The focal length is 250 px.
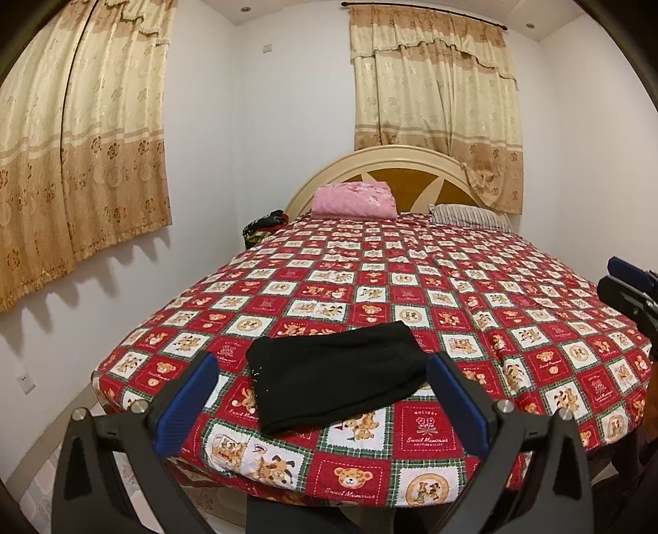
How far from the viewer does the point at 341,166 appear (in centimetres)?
182.7

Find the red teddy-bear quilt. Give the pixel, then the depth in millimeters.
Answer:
(411, 287), 646 millimeters

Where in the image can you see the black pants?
[333, 376]

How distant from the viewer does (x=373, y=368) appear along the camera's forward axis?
0.348 m

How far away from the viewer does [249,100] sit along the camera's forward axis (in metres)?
1.763

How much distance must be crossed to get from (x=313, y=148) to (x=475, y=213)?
1.338 metres

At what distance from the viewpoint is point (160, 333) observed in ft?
1.565

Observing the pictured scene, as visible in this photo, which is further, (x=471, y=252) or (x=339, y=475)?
(x=471, y=252)

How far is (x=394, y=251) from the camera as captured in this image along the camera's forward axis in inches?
38.69

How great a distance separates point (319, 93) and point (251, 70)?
72.2 cm

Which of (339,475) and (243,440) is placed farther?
(243,440)

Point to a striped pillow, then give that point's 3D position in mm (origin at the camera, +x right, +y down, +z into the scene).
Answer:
(469,215), at (1006, -446, 1469)

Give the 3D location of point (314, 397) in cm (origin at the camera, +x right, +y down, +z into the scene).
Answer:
(-0.9, 15.4, 30.7)

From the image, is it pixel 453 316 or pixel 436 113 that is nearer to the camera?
pixel 453 316

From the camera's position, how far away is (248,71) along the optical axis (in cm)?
164.6

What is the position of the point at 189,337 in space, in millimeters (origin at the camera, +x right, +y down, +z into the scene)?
(-276, 120, 466)

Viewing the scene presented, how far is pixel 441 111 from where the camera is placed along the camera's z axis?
150.2 cm

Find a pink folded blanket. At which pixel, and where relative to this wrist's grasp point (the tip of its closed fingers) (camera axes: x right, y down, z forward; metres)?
[353,200], offset (0.201, -0.547, 1.427)

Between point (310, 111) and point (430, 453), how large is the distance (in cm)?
220.4

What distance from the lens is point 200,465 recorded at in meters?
0.245

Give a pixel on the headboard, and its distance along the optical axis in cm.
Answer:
[411, 164], 169.8 cm

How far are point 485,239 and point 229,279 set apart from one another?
1.298 metres
